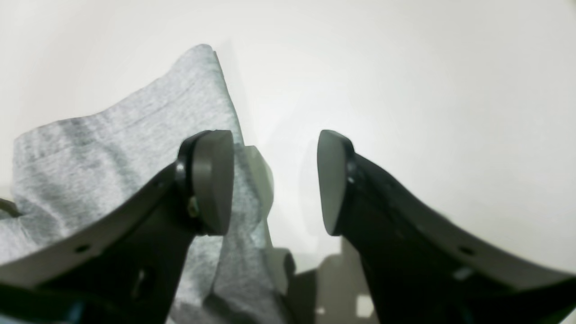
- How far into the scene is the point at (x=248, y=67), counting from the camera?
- 14.4cm.
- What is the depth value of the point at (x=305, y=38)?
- I'd say 13.6cm.
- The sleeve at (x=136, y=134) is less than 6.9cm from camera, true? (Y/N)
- N
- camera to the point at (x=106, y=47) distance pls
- About 17.1cm from the camera.
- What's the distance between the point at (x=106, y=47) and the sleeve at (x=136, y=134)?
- roughly 7.3cm
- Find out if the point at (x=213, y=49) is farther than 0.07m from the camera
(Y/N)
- Y
